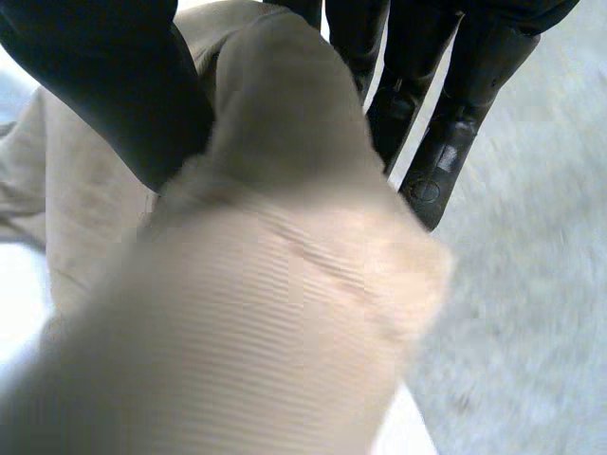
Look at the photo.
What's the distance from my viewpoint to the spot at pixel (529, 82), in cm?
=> 60.2 centimetres.
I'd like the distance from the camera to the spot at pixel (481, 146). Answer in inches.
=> 24.6 inches.
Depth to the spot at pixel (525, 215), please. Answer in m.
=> 0.566 metres.
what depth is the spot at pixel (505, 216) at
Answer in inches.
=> 23.0 inches.
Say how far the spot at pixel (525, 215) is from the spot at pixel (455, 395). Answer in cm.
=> 29.8 centimetres.
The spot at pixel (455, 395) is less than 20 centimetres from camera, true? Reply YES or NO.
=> NO.
